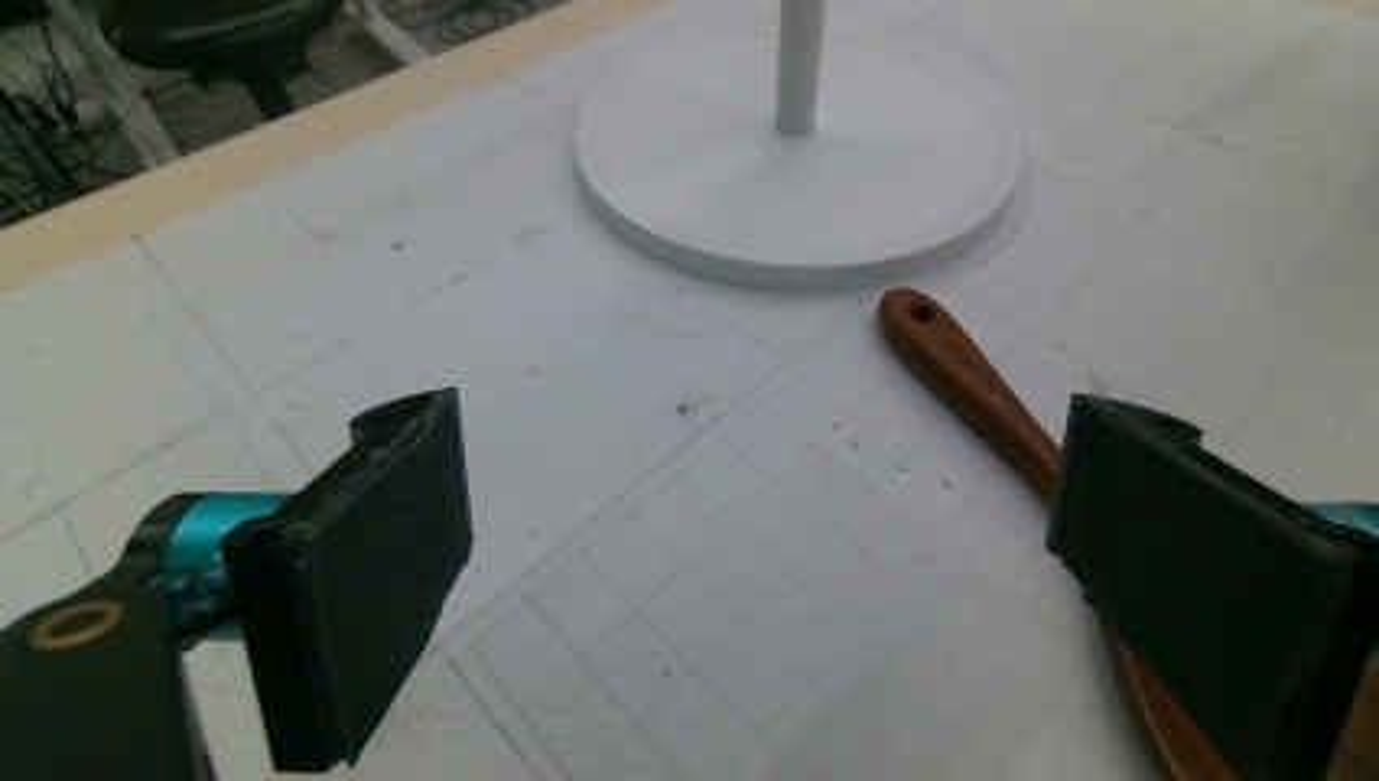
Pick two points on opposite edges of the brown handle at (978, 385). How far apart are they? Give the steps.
Physical size ≈ 1.9 cm
Opposite edges: (956, 408), (995, 369)
Size in the image = √((995 - 956)² + (408 - 369)²) = 55 px
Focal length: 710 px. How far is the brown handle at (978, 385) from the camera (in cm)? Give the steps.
Distance from the camera = focal length · physical size / size in the image = 710 · 1.9 / 55 = 24.5 cm
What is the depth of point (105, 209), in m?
0.320
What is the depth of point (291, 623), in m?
0.062
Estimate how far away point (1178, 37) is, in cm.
40.9
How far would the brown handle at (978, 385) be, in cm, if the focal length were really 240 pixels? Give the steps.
Distance from the camera = focal length · physical size / size in the image = 240 · 1.9 / 55 = 8.3 cm
